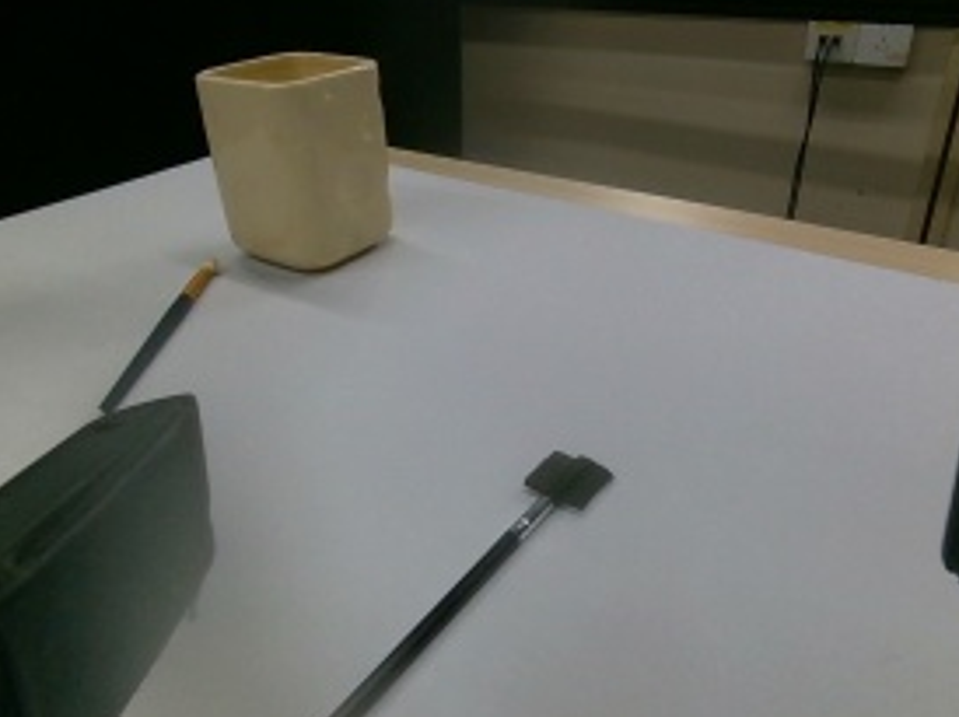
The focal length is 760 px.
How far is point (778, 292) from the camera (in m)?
0.410
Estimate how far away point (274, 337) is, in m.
0.388
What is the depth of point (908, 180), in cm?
138.4
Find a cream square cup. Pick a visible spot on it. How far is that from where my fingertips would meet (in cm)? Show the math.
Where the fingertips would meet: pixel (565, 413), depth: about 11.2 cm
Cream square cup: pixel (288, 103), depth: about 39.8 cm
Forward = object depth - fingertip depth = 39.8 - 11.2 = 28.6 cm
Right of the fingertips: about -12.3 cm
Down from the fingertips: about -14.6 cm
Straight-line distance = sqrt(forward^2 + right^2 + down^2) = sqrt(28.6^2 + (-12.3)^2 + (-14.6)^2) = 34.4 cm
